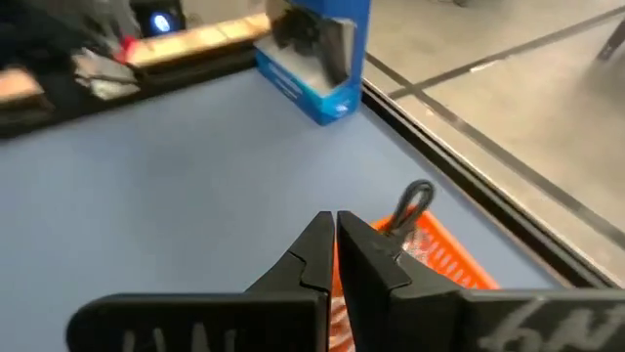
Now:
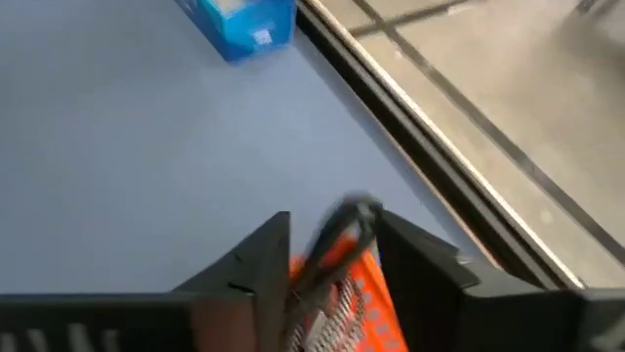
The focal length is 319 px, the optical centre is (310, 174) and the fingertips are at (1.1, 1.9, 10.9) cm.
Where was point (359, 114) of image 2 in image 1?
[411, 153]
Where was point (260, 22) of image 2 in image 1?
[341, 100]
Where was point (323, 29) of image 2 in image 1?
[379, 101]
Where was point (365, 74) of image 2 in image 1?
[413, 129]
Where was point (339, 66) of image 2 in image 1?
[393, 124]
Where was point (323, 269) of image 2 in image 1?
[402, 219]
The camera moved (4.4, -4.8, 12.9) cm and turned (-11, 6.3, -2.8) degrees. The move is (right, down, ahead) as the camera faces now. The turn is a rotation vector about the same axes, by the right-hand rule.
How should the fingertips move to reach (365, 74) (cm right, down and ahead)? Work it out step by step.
Match in image 1: (413, 129)
Lens distortion: small
Without the rotation = (413, 129) rotated by (11, -6.3, 2.8) degrees = (383, 71)
Parallax in x = 383 - 365 = 18 px
Pixels from centre = 383 - 310 = 73 px
Depth = (focal length * move right - pixels from centre * move ahead) / parallax = (319 * 4.4 - 73 * 12.9) / 18 = (1403.6 - 941.7) / 18 = 461.9 / 18 = 25.7 cm
Right of the camera = (x - centre x) * depth / focal length = (365 - 310) * 25.7 / 319 = 4.4 cm
Down from the camera = (y - centre y) * depth / focal length = (74 - 174) * 25.7 / 319 = -8.1 cm
From the fingertips = (right, down, depth) - fingertips = (4.4, -8.1, 25.7) - (1.1, 1.9, 10.9) = (3.3, -10.0, 14.8) cm
Between the fingers? no
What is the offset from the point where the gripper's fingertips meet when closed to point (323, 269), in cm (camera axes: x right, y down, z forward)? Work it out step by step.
Match in image 1: (402, 219)
Lens distortion: small
Without the rotation = (402, 219) rotated by (11, -6.3, 2.8) degrees = (364, 161)
Parallax in y = 161 - 269 = -108 px
Pixels from centre = 161 - 174 = -13 px
Depth = (focal length * move down - pixels from centre * move ahead) / parallax = (319 * (-4.8) - (-13) * 12.9) / (-108) = (-1531.2 - (-167.7)) / (-108) = -1363.5 / (-108) = 12.6 cm
Right of the camera = (x - centre x) * depth / focal length = (323 - 310) * 12.6 / 319 = 0.5 cm
Down from the camera = (y - centre y) * depth / focal length = (269 - 174) * 12.6 / 319 = 3.8 cm
From the fingertips = (right, down, depth) - fingertips = (0.5, 3.8, 12.6) - (1.1, 1.9, 10.9) = (-0.6, 1.9, 1.7) cm
Between the fingers? no
